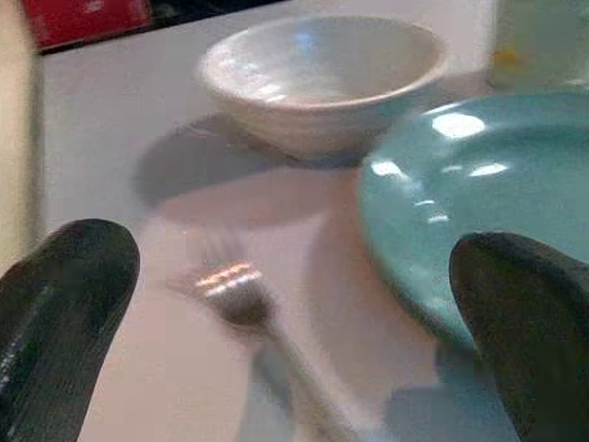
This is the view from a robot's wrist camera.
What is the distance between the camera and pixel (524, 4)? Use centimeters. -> 36.8 centimeters
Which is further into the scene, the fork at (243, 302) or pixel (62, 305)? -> The fork at (243, 302)
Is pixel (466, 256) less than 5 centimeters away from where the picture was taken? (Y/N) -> N
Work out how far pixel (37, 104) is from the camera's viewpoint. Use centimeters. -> 46.6 centimeters
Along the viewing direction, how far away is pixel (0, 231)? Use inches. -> 10.4 inches
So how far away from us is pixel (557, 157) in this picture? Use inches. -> 11.6 inches
